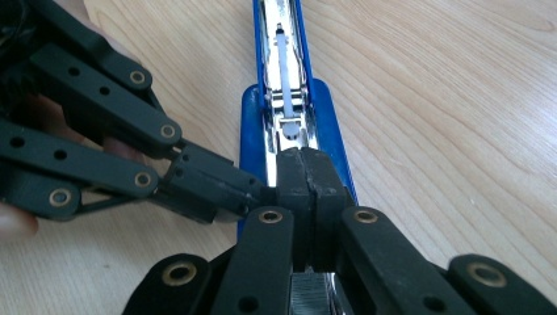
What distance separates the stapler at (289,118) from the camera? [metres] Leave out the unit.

0.109

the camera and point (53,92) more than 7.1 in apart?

No.

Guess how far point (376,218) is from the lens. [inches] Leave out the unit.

2.7

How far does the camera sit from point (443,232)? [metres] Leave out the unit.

0.133

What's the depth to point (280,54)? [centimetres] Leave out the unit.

13.9

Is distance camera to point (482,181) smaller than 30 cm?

Yes.

